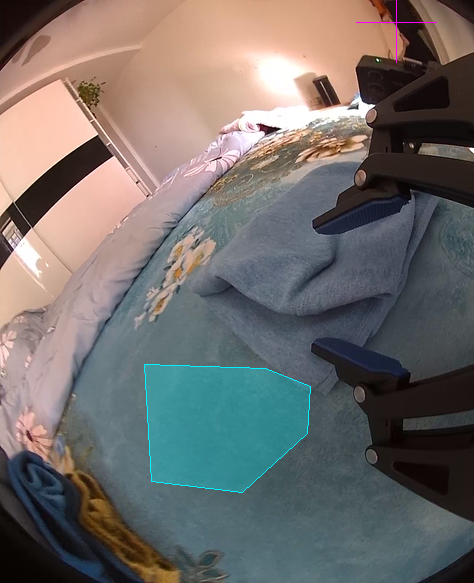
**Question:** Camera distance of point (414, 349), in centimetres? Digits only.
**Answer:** 11.1

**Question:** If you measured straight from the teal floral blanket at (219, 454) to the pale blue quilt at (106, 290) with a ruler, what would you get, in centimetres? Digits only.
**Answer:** 41.1

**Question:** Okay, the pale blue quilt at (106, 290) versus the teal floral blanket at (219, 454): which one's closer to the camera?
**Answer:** teal floral blanket

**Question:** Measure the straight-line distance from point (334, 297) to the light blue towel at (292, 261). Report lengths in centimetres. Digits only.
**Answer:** 4.1

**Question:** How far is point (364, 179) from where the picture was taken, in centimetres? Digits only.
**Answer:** 7.0

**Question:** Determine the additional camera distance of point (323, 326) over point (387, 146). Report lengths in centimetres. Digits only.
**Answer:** 8.1

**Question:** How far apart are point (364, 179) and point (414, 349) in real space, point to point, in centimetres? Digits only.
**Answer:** 10.6

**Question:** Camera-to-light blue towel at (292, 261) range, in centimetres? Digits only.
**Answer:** 15.7

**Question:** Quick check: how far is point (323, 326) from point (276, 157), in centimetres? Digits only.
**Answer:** 53.4

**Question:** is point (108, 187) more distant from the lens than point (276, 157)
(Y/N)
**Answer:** Y

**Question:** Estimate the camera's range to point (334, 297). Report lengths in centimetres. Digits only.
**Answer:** 13.3

